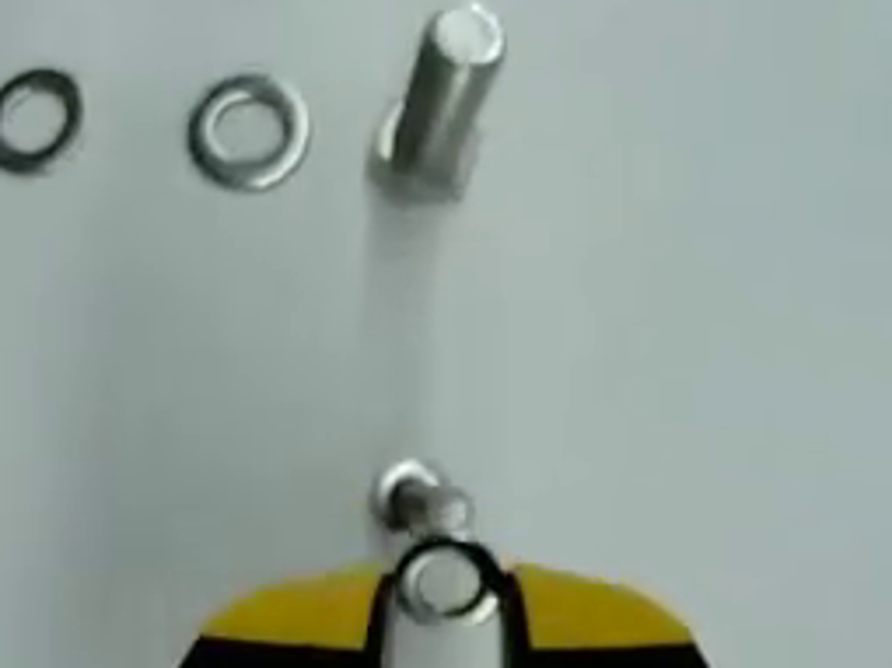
Let me know the depth of the small washer at pixel x=243, y=173. Give it in centimetres. Roughly is fine. Answer in JSON.
Answer: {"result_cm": 20}
What width must the gripper clear to close on the small washer at pixel x=243, y=173? Give it in centimetres. Roughly is fine. Answer in JSON.
Answer: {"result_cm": 3}
